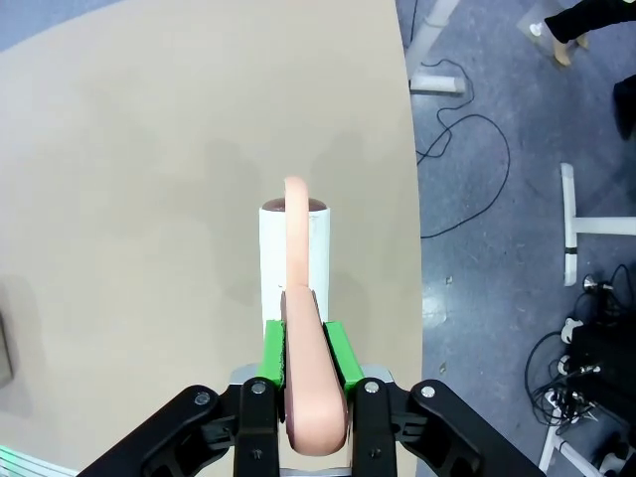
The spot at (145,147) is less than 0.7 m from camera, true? yes
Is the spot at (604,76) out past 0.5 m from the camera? yes
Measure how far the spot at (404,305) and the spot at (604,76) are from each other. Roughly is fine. About 1.71 m.
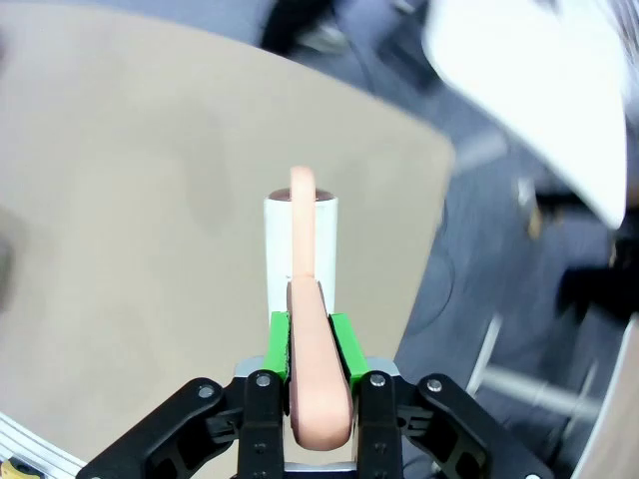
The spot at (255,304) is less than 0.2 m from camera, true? no
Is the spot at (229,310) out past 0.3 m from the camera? yes
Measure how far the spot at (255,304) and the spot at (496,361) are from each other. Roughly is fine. About 1.44 m.
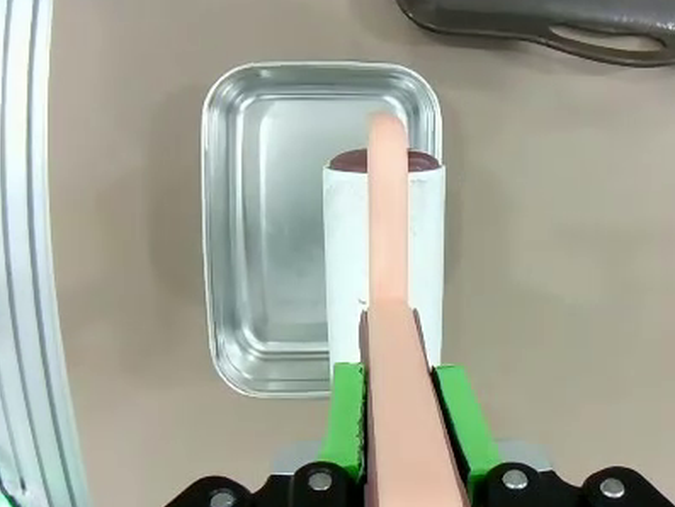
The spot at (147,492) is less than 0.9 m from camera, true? yes
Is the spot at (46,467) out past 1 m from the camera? no
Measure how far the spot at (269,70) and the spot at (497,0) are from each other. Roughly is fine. About 0.16 m.
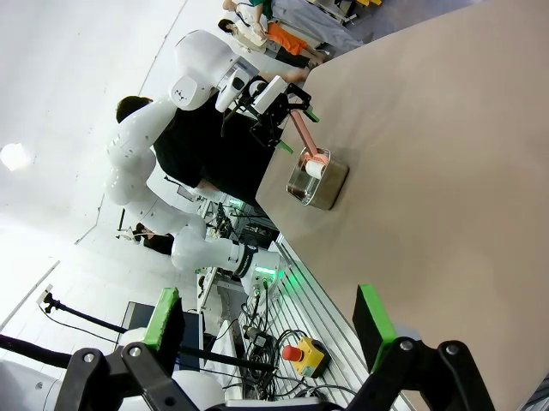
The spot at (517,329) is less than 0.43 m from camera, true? yes
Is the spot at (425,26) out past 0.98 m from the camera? no
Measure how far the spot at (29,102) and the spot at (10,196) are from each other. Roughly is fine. About 1.38 m.
